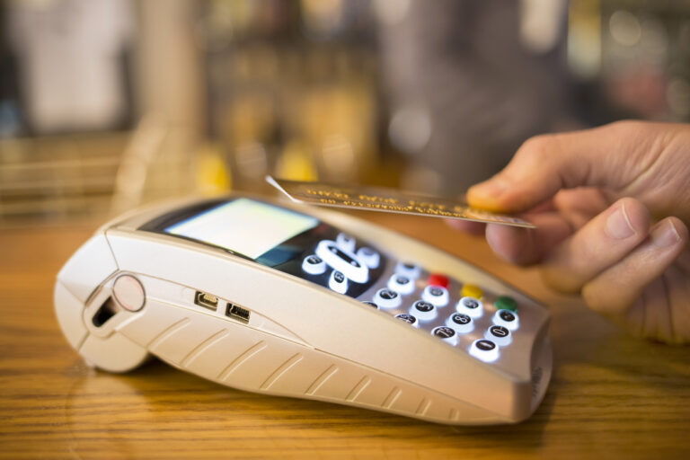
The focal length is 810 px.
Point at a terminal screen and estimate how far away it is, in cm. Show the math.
Pixel: (244, 226)
Opposite edges: (163, 230), (318, 223)
Size in pixels = √((318 − 163)² + (230 − 223)²) = 155 px
Physical size ≈ 5.2 cm
Distance = focal length × physical size ÷ size in pixels = 810 × 5.2 ÷ 155 = 27.2 cm
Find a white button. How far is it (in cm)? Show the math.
Pixel: (342, 261)
Opposite edges: (318, 243), (368, 278)
Size in pixels = √((368 − 318)² + (278 − 243)²) = 61 px
Physical size ≈ 2.0 cm
Distance = focal length × physical size ÷ size in pixels = 810 × 2.0 ÷ 61 = 26.6 cm
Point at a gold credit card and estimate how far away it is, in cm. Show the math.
Pixel: (387, 200)
Opposite edges: (266, 179), (533, 225)
Size in pixels = √((533 − 266)² + (225 − 179)²) = 271 px
Physical size ≈ 8.9 cm
Distance = focal length × physical size ÷ size in pixels = 810 × 8.9 ÷ 271 = 26.6 cm
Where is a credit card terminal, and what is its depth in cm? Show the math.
Pixel: (306, 310)
Opposite edges: (66, 267), (551, 357)
Size in pixels = √((551 − 66)² + (357 − 267)²) = 493 px
Physical size ≈ 15.1 cm
Distance = focal length × physical size ÷ size in pixels = 810 × 15.1 ÷ 493 = 24.8 cm
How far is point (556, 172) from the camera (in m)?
0.292
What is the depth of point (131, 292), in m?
0.252
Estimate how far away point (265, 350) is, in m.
0.241
